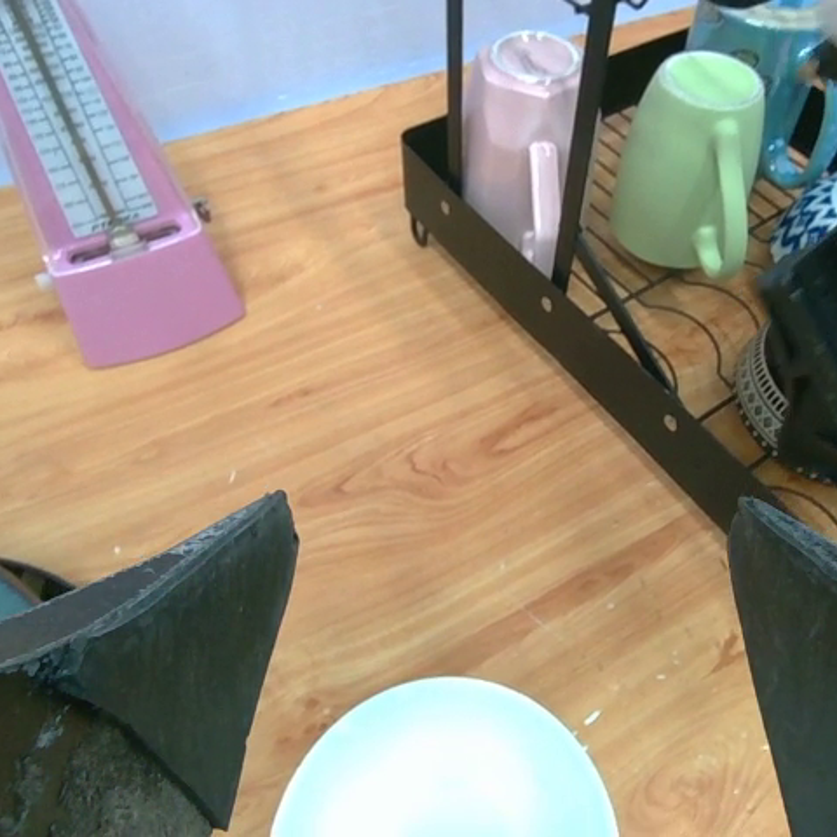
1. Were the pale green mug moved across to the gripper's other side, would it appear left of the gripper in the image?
yes
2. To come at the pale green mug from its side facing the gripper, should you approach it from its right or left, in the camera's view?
left
